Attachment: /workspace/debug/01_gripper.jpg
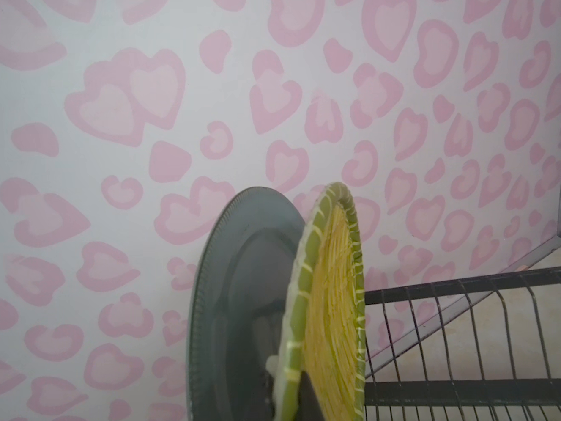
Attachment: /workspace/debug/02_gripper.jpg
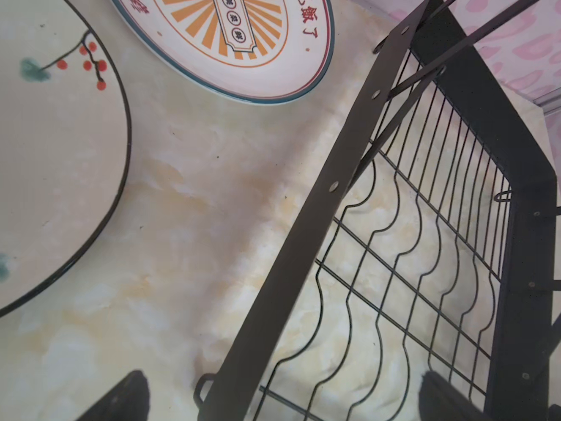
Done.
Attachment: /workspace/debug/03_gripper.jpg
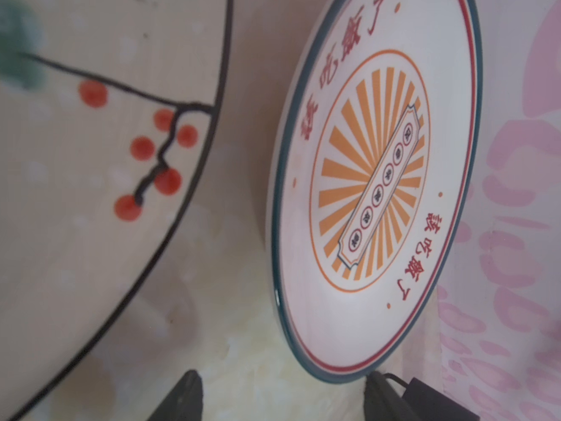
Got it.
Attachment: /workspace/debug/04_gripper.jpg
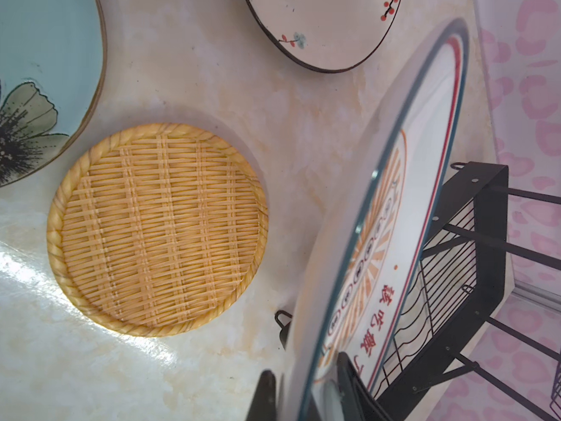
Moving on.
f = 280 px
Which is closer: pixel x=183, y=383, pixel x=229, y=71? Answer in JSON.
{"estimate": "pixel x=229, y=71"}
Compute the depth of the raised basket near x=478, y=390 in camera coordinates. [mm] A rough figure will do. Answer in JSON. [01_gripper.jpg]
{"estimate_mm": 345}
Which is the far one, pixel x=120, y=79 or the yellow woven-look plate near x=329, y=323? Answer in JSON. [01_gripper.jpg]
{"estimate": "pixel x=120, y=79"}
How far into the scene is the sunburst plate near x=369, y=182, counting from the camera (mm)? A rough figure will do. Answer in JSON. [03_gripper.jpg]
{"estimate_mm": 160}
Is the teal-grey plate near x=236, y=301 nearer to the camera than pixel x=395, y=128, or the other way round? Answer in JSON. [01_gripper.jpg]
{"estimate": "teal-grey plate near x=236, y=301"}
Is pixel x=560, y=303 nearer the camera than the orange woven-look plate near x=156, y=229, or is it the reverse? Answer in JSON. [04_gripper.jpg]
{"estimate": "orange woven-look plate near x=156, y=229"}
